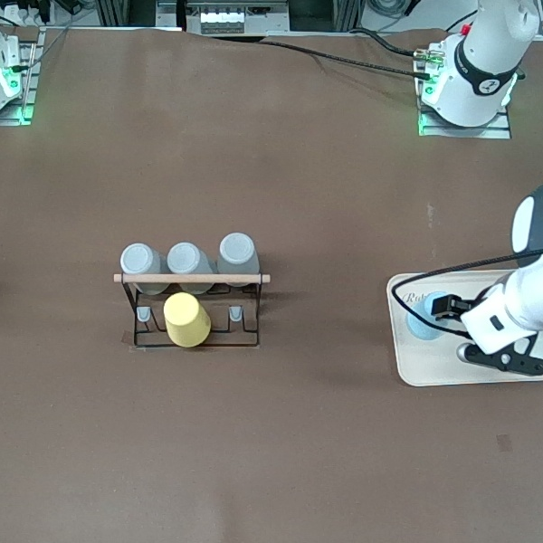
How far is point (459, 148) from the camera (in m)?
1.245
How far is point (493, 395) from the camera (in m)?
1.074
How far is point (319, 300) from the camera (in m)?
1.138
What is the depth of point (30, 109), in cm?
128.0
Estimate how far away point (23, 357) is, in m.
1.101
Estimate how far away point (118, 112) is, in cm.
127.9
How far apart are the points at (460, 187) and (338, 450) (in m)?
0.601
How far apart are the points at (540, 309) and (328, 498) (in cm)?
48.7
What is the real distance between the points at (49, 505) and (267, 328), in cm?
49.9
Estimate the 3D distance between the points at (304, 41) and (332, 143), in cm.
27.8
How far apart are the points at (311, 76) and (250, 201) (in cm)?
33.8
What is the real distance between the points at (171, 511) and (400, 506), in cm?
39.3
